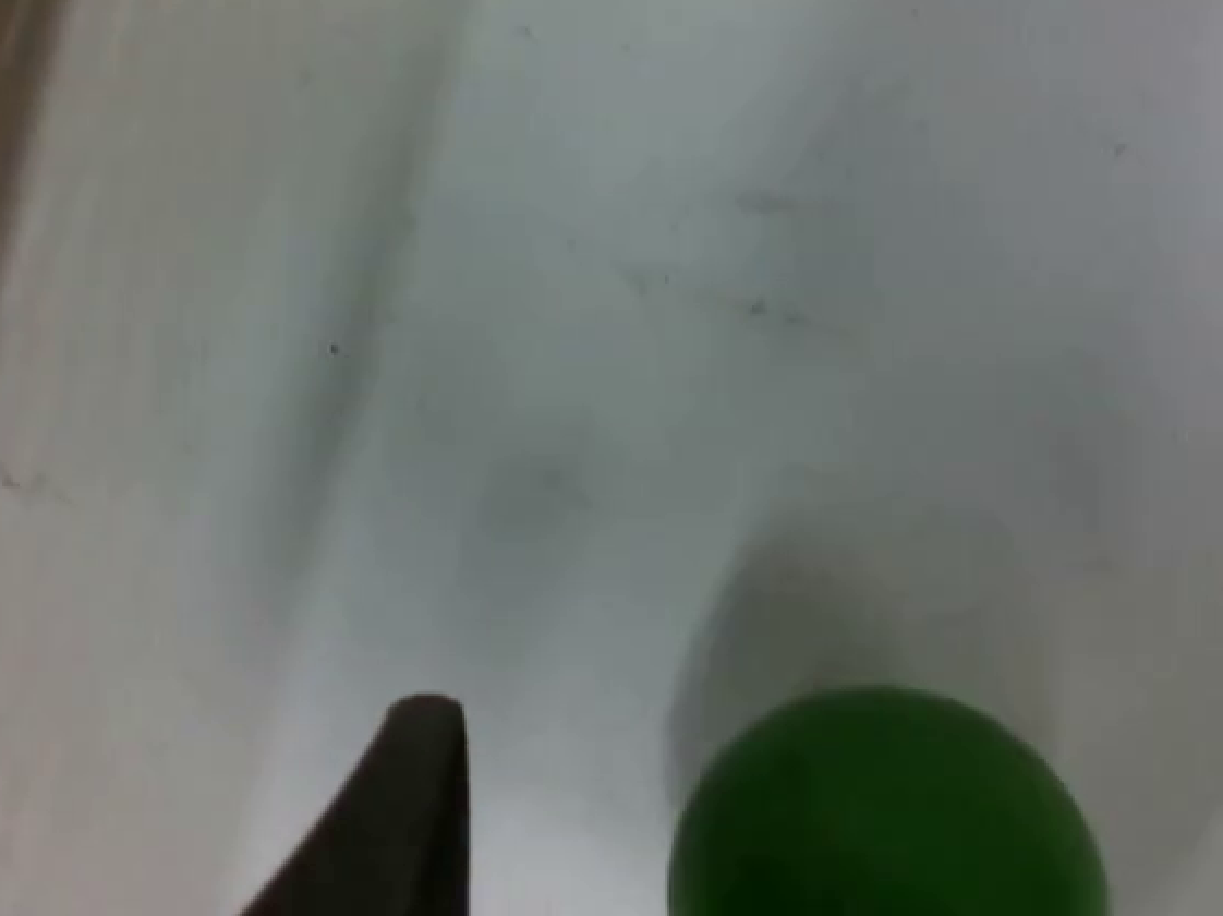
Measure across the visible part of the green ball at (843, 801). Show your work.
Real size: about 4.0 cm
Opposite edges: (692, 801), (1073, 801)
Size in the image = 1073 - 692 = 381 px
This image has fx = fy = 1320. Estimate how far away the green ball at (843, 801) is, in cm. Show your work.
Distance = focal length * real size / size in the image = 1320 * 4.0 / 381 = 13.9 cm
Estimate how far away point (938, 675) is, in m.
0.168
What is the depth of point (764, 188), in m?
0.169
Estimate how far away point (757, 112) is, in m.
0.169
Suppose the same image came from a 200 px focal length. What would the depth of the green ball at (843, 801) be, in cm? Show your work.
Distance = focal length * real size / size in the image = 200 * 4.0 / 381 = 2.1 cm
